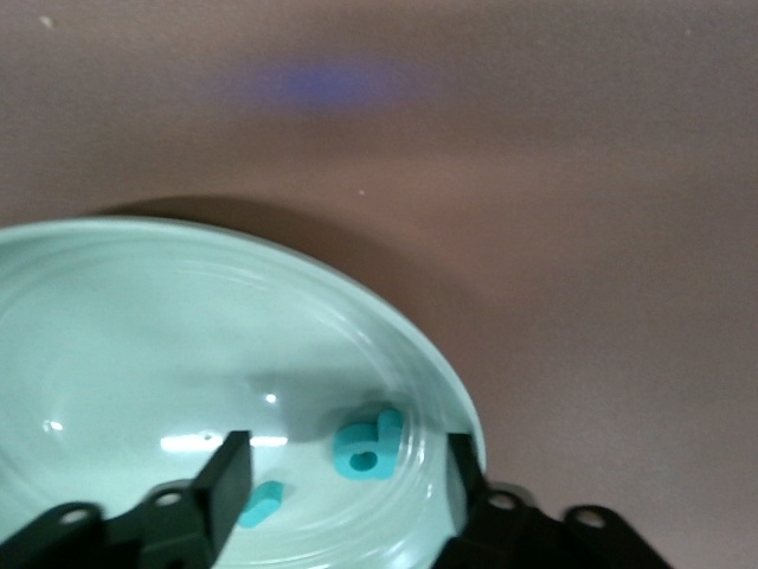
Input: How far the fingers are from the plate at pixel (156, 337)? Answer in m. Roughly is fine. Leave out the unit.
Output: 0.08
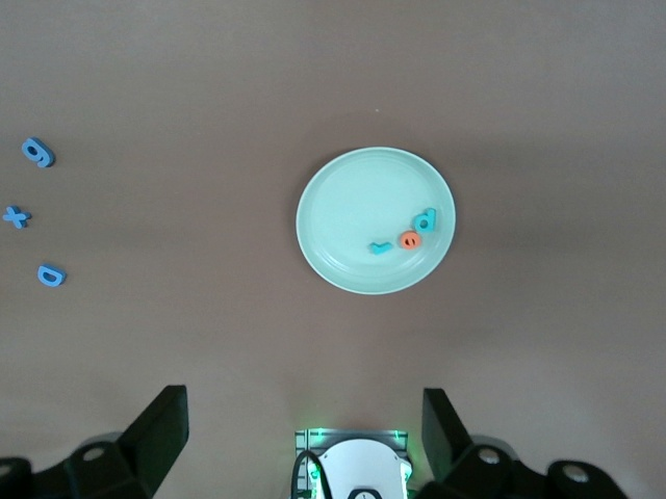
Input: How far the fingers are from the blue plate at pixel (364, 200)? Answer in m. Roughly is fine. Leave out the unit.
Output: 0.37
